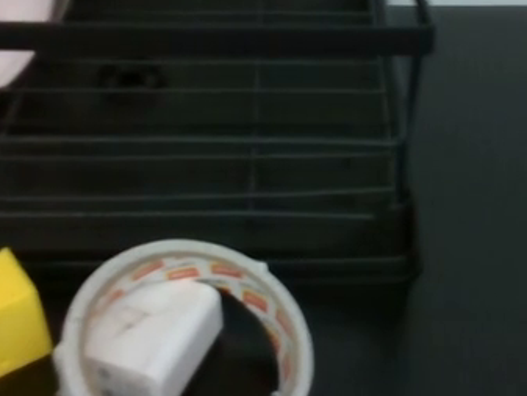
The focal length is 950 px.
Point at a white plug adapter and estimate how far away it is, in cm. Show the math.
Position in the image: (154, 346)
Endpoints: (104, 310), (196, 369)
Size in pixels = √((196 - 104)² + (369 - 310)²) = 109 px
True size ≈ 4.4 cm
Distance from the camera = focal length · true size / size in pixels = 950 · 4.4 / 109 = 38.3 cm
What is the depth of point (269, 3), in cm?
62.7
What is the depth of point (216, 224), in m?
0.46
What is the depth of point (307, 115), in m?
0.54
